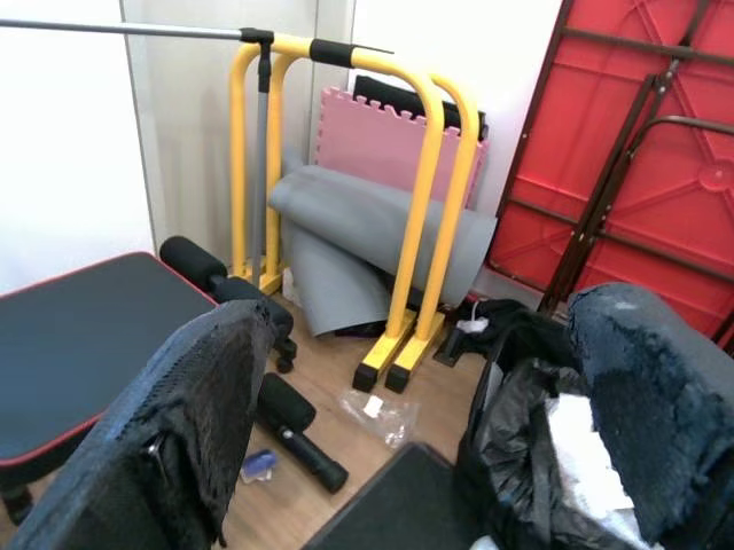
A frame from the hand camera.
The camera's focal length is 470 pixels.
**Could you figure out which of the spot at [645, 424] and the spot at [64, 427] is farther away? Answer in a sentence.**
It would be the spot at [64, 427].

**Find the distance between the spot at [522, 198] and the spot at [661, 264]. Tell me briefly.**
About 36.1cm apart.

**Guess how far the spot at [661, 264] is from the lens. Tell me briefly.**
110.2cm from the camera.

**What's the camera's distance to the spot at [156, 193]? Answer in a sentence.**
It's roughly 111.1cm from the lens.

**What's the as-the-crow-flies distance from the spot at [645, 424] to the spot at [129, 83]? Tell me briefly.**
Around 111.5cm, point to point.

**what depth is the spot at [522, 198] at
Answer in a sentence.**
I'd estimate 123.6cm.

